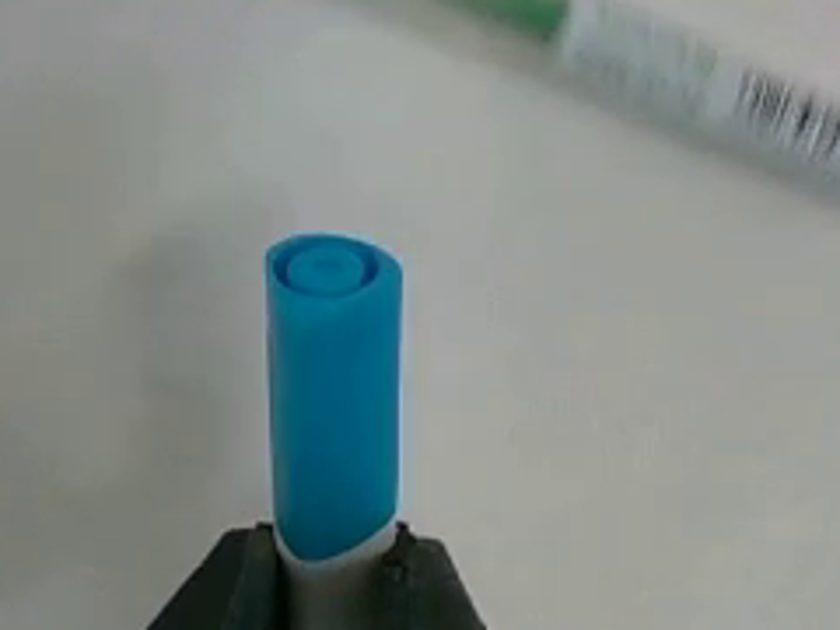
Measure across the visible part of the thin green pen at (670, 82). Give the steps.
Real size: about 1.0 cm
Edge pixels: (655, 117), (693, 31)
Size in pixels = sqrt((693 - 655)^2 + (117 - 31)^2) = 94 px
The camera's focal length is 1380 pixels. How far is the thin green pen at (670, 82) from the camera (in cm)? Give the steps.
Depth = focal length * real size / size in pixels = 1380 * 1.0 / 94 = 14.7 cm
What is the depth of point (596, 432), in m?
0.180
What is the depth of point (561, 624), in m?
0.197
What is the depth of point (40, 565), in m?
0.183
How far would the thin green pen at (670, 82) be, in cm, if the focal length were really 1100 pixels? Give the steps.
Depth = focal length * real size / size in pixels = 1100 * 1.0 / 94 = 11.7 cm
